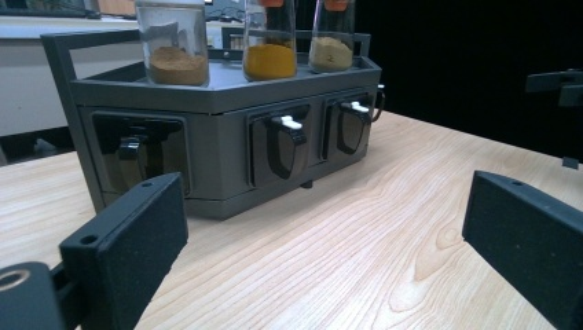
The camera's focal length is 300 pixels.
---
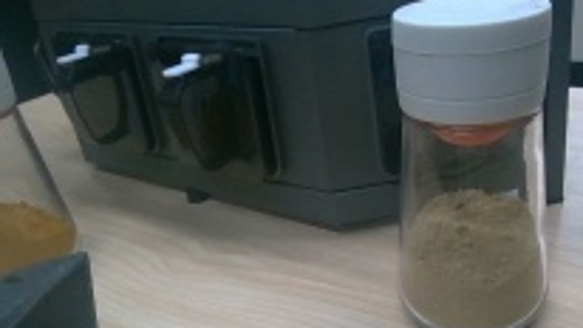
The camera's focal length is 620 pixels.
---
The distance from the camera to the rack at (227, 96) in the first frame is thirty centimetres.
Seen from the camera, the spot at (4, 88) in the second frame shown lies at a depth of thirty-five centimetres.
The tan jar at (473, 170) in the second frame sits twenty-five centimetres from the camera.
